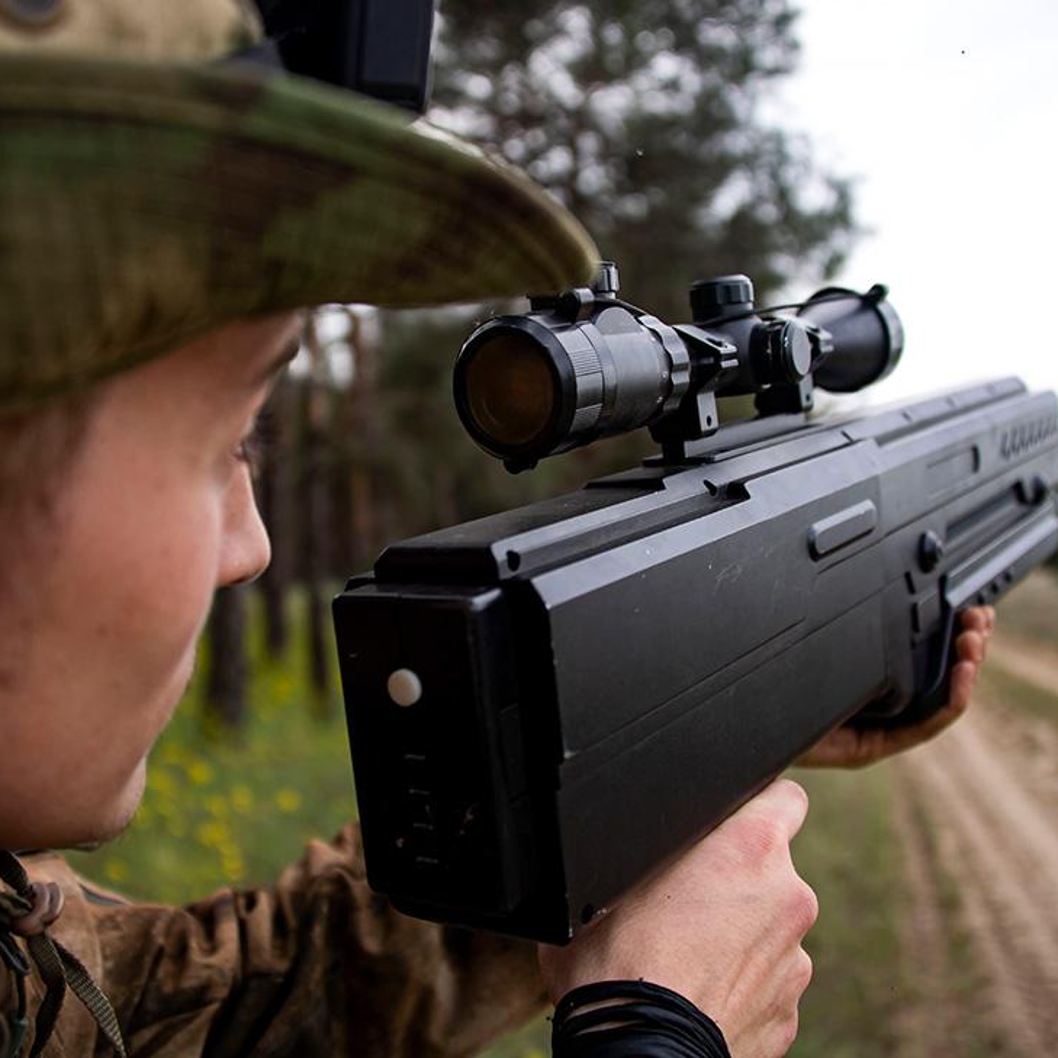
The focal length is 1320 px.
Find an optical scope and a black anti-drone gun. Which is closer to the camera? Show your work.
Optical scope: at (662, 365), depth ≈ 61.1 cm
Black anti-drone gun: at (671, 597), depth ≈ 53.8 cm
Comparison: 53.8 < 61.1
Answer: black anti-drone gun
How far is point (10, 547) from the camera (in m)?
0.385
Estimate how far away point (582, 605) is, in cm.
48.8
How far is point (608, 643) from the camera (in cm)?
50.3
